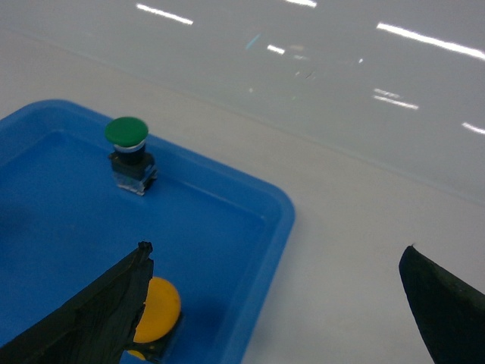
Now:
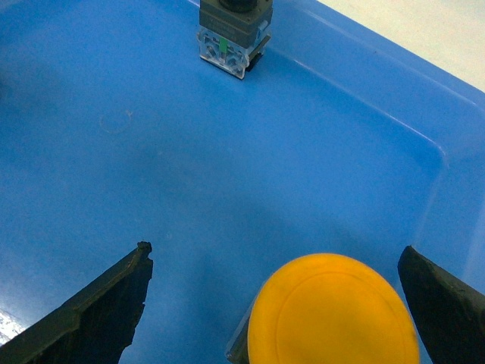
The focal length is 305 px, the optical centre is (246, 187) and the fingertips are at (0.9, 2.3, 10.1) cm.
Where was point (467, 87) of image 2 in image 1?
[262, 182]
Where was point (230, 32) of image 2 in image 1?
[130, 174]
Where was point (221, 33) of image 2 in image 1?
[125, 174]
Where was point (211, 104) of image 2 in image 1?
[123, 212]
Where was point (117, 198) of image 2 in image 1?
[71, 278]
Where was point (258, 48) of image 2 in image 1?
[149, 178]
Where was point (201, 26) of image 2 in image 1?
[114, 171]
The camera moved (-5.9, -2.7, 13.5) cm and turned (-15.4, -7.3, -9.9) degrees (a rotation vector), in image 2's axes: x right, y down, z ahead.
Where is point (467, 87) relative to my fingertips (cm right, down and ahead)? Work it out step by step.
Match in image 1: (262, 182)
Lens distortion: small
With the camera's turn undone = (262, 182) rotated by (15.4, 7.3, 9.9) degrees = (311, 104)
Disparity in x = 311 − 467 = -156 px
Pixels from centre = 311 − 246 = 65 px
Depth = (focal length × move right − pixels from centre × move ahead) / disparity = (305 × (-5.9) − 65 × 13.5) / (-156) = (-1799.5 − 877.5) / (-156) = -2677 / (-156) = 17.2 cm
Right of the camera = (x − centre x) × depth / focal length = (467 − 246) × 17.2 / 305 = 12.5 cm
Down from the camera = (y − centre y) × depth / focal length = (87 − 187) × 17.2 / 305 = -5.6 cm
Offset = (right, down, depth) − fingertips = (12.5, -5.6, 17.2) − (0.9, 2.3, 10.1) = (11.6, -7.9, 7.1) cm
Is that point where the fingertips would close? no
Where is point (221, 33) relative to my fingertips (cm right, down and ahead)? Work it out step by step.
Match in image 1: (125, 174)
Lens distortion: small
With the camera's turn undone = (125, 174) rotated by (15.4, 7.3, 9.9) degrees = (174, 73)
Disparity in x = 174 − 221 = -47 px
Pixels from centre = 174 − 246 = -72 px
Depth = (focal length × move right − pixels from centre × move ahead) / disparity = (305 × (-5.9) − (-72) × 13.5) / (-47) = (-1799.5 − (-972)) / (-47) = -827.5 / (-47) = 17.6 cm
Right of the camera = (x − centre x) × depth / focal length = (221 − 246) × 17.6 / 305 = -1.4 cm
Down from the camera = (y − centre y) × depth / focal length = (33 − 187) × 17.6 / 305 = -8.9 cm
Offset = (right, down, depth) − fingertips = (-1.4, -8.9, 17.6) − (0.9, 2.3, 10.1) = (-2.3, -11.2, 7.5) cm
Is that point where the fingertips would close? no
